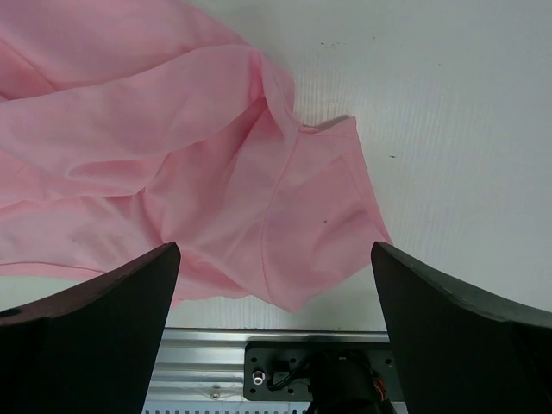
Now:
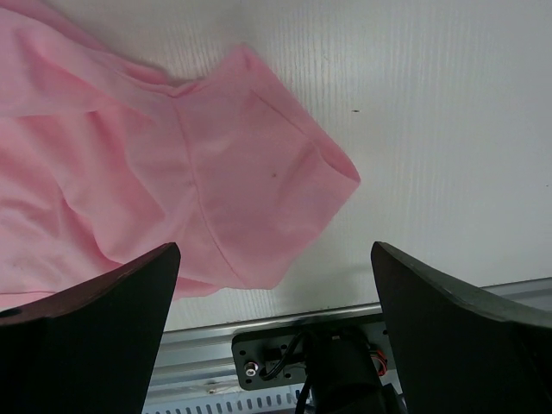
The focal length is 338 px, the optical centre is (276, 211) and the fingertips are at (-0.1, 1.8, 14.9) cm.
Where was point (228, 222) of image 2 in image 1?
[277, 243]
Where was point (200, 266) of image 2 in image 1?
[243, 271]
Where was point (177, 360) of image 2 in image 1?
[190, 358]
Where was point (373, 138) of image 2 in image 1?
[402, 181]
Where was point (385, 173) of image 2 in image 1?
[408, 213]
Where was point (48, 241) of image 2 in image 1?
[116, 221]
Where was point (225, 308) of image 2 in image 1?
[247, 314]
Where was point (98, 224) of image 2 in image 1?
[170, 211]
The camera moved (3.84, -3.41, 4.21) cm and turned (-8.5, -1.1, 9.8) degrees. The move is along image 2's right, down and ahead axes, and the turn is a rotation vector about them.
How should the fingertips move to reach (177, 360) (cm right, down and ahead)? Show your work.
Same point in image 1: (190, 358)
Lens distortion: small
Without the rotation = (190, 358) rotated by (8.5, 1.1, -9.8) degrees = (222, 312)
Shift in y = 312 − 360 = -48 px
Pixels from centre = 312 − 211 = 101 px
Depth = (focal length × move down − pixels from centre × move ahead) / shift = (338 × (-3.41) − 101 × 4.21) / (-48) = (-1152.58 − 425.21) / (-48) = -1577.79 / (-48) = 32.9 cm
Right of the camera ≈ -9.8 cm
Down from the camera ≈ 14.6 cm
From the fingertips = (right, down, depth) − fingertips = (-9.8, 14.6, 32.9) − (-0.1, 1.8, 14.9) = (-9.7, 12.8, 18.0) cm
If I closed now, would that point be between the fingertips? no
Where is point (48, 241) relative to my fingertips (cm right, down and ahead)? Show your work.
Same point in image 1: (116, 221)
Lens distortion: small
Without the rotation = (116, 221) rotated by (8.5, 1.1, -9.8) degrees = (123, 197)
Shift in x = 123 − 48 = 75 px
Pixels from centre = 123 − 276 = -153 px
Depth = (focal length × move right − pixels from centre × move ahead) / shift = (338 × 3.84 − (-153) × 4.21) / 75 = (1297.92 − (-644.13)) / 75 = 1942.05 / 75 = 25.9 cm
Right of the camera ≈ -17.7 cm
Down from the camera ≈ 2.3 cm
From the fingertips = (right, down, depth) − fingertips = (-17.7, 2.3, 25.9) − (-0.1, 1.8, 14.9) = (-17.6, 0.5, 11.0) cm
If I closed now, would that point be between the fingertips? no
